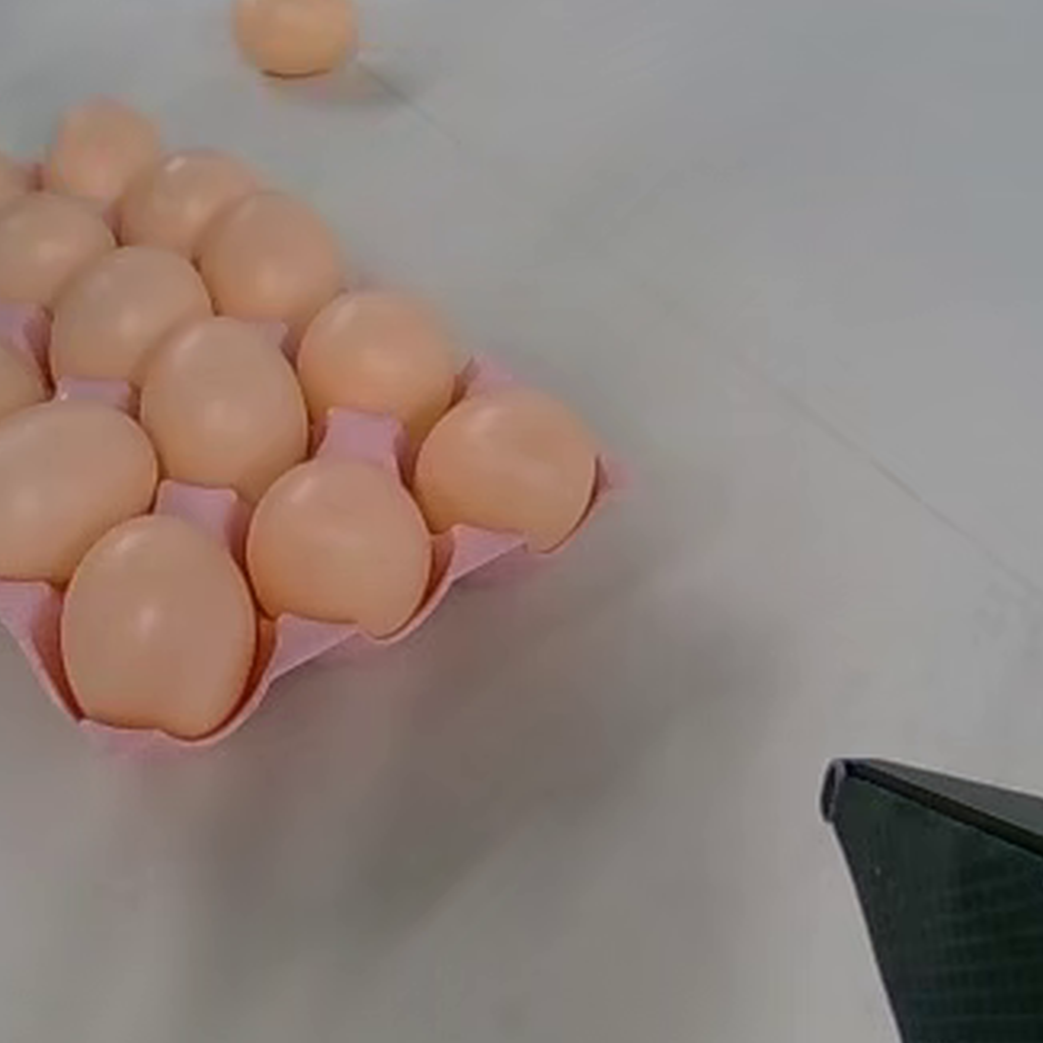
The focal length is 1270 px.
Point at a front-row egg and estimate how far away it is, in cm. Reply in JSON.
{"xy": [161, 619], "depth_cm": 25.3}
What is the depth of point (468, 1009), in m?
0.235
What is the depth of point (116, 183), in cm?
38.5
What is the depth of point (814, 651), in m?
0.293
